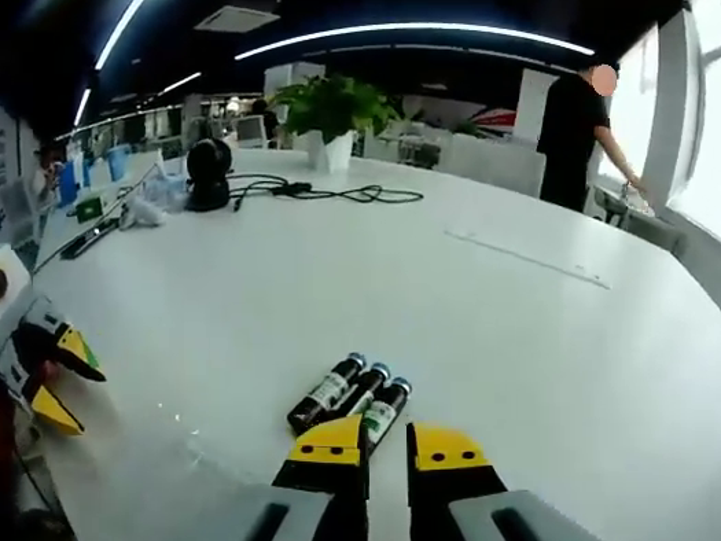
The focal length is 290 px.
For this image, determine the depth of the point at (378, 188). 667 mm
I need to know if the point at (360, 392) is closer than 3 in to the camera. no
